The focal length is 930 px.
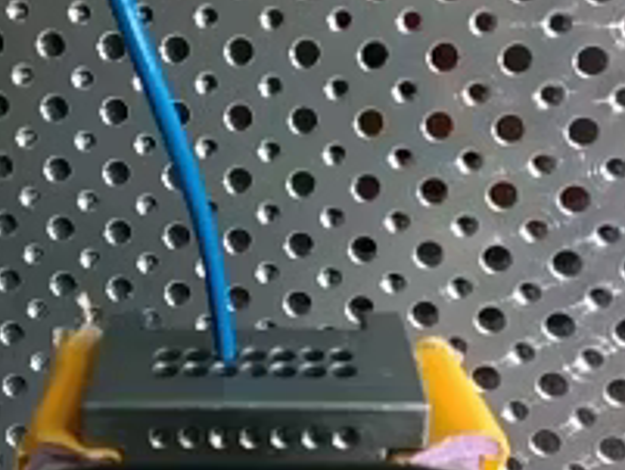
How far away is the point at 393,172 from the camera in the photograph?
0.286 metres

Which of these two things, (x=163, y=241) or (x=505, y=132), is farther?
(x=163, y=241)

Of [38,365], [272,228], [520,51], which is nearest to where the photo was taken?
[520,51]

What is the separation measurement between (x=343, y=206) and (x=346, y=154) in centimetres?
1.7

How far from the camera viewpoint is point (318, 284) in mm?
300

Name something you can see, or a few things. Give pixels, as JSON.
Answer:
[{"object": "connector", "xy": [256, 384]}, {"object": "cable", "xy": [153, 98]}]

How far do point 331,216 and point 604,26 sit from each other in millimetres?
96

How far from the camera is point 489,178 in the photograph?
0.931ft

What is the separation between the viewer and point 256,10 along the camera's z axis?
27.7 centimetres

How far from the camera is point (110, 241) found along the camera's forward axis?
0.305 metres

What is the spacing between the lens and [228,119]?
29.0cm

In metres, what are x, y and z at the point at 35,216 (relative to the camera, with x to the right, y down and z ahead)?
(-0.092, -0.006, 0.305)

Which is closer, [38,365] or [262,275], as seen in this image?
[262,275]

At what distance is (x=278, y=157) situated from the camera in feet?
0.950

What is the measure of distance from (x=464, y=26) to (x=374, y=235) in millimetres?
68

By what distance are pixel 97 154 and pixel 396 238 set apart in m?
0.099

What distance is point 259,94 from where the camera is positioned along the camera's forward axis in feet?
0.933

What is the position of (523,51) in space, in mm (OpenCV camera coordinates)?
(60, -52, 273)
